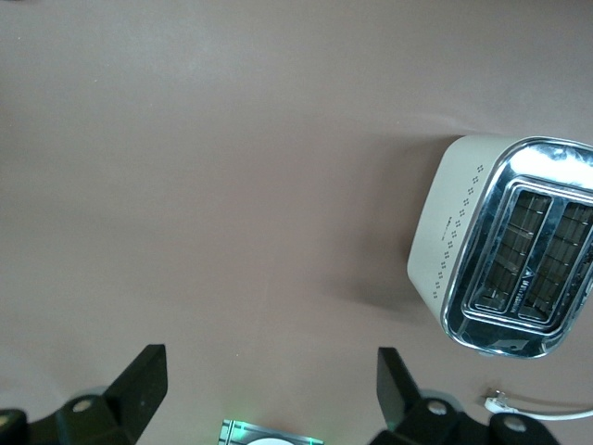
> What's the distance between point (311, 425) and the toaster seen at (505, 246) (cm)?
That's roughly 48.4 cm.
> For the log: distance between point (94, 131) and point (175, 75) (cm)?
Close to 15.2 cm.
> What's the as-the-crow-flies distance from point (435, 106) to point (335, 243) (cm)?
25.3 cm
> 21 cm — is point (175, 75) closer than that to the camera? Answer yes or no.
No
> How far is the toaster seen at (505, 246) from me, looking through this camera (cm)?
40.9 cm, roughly.
> How far away from the viewer does point (311, 425) sit (cm)?
It's 66.5 cm away.
